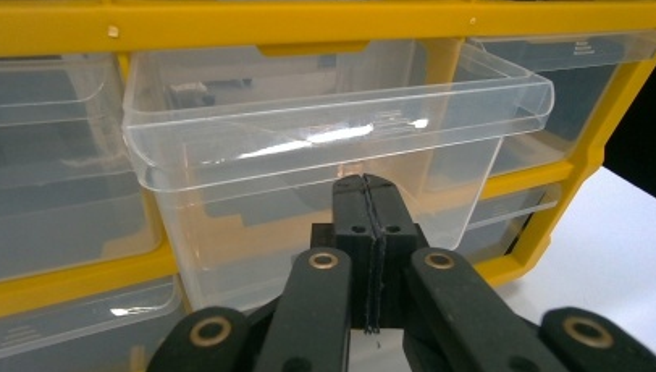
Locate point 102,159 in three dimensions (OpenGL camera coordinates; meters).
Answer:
(-0.076, 0.009, -0.117)

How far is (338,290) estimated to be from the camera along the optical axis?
0.065 metres

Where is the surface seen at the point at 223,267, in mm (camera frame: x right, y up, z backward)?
(-40, -31, -135)

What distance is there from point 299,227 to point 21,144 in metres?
0.095

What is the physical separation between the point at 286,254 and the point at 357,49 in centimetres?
8.7

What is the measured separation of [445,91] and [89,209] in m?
0.127

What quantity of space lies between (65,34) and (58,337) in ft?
0.398

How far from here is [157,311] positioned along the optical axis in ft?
0.509

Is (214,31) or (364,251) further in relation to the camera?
(214,31)

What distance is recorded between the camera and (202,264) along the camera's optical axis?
0.127 meters

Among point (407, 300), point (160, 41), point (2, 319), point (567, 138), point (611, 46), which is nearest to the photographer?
point (407, 300)

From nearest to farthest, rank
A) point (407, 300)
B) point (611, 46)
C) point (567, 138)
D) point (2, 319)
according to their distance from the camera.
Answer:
1. point (407, 300)
2. point (2, 319)
3. point (611, 46)
4. point (567, 138)

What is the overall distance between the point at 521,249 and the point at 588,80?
0.467ft

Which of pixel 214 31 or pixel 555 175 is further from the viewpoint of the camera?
pixel 555 175

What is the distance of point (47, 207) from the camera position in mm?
121

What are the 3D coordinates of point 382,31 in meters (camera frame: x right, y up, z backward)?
(0.019, 0.054, -0.123)

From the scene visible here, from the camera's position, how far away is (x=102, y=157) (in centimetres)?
11.7

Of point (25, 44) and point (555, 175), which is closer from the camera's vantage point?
point (25, 44)

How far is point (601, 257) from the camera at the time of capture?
32.7cm

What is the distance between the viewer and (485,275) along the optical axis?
0.889 feet

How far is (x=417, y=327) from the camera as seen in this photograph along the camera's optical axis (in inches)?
2.90

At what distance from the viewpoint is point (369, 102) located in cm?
8.5
